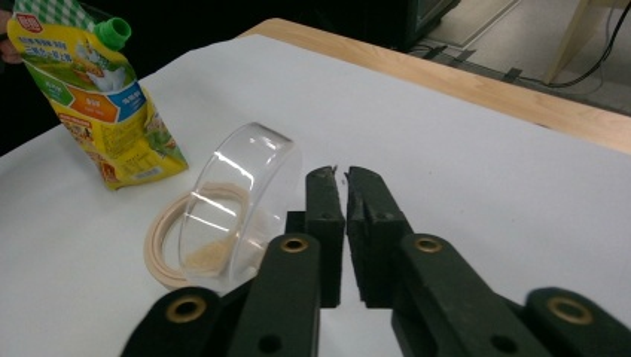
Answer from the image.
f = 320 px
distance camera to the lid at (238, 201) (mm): 117
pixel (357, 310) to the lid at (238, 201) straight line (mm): 178
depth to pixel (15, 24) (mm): 281
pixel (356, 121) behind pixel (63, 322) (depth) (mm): 113
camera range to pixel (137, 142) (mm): 337
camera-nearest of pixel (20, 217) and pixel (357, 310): pixel (357, 310)
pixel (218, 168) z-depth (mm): 119
